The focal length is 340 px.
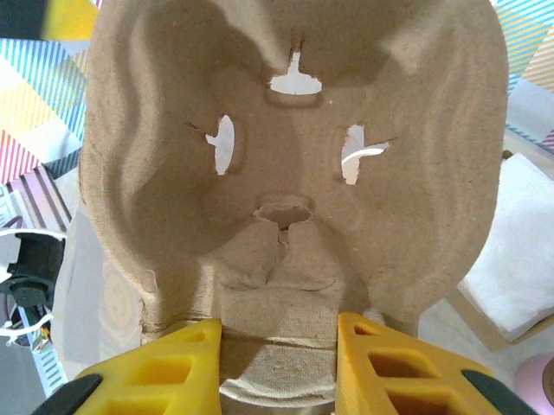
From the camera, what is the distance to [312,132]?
12.9 cm

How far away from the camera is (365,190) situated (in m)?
0.118

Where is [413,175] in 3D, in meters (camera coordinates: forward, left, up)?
(0.096, -0.040, 0.010)

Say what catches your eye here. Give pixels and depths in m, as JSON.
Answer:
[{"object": "brown cardboard cup carrier", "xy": [294, 156], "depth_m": 0.130}]

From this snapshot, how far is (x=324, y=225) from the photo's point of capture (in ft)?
0.403

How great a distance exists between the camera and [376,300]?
0.310ft

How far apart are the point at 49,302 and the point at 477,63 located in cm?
54.5

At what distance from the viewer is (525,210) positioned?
468 mm

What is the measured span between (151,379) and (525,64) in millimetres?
693

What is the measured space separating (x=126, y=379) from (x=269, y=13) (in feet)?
0.314

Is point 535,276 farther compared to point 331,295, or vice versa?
point 535,276

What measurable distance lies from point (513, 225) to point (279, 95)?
0.473 meters

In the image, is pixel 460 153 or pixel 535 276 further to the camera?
pixel 535 276

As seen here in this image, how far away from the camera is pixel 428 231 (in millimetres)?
92

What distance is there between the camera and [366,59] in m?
0.109

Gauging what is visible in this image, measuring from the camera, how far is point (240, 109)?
124 mm

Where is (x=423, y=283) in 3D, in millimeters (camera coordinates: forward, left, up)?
(88, -39, -19)

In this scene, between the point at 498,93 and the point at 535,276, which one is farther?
the point at 535,276
